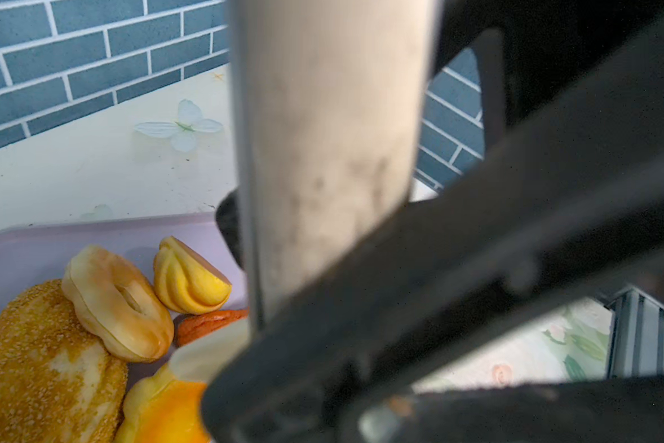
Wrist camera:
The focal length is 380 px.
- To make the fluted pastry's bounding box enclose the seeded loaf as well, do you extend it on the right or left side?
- left
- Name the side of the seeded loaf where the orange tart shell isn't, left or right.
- left
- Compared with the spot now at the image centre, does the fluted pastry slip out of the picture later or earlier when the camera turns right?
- earlier
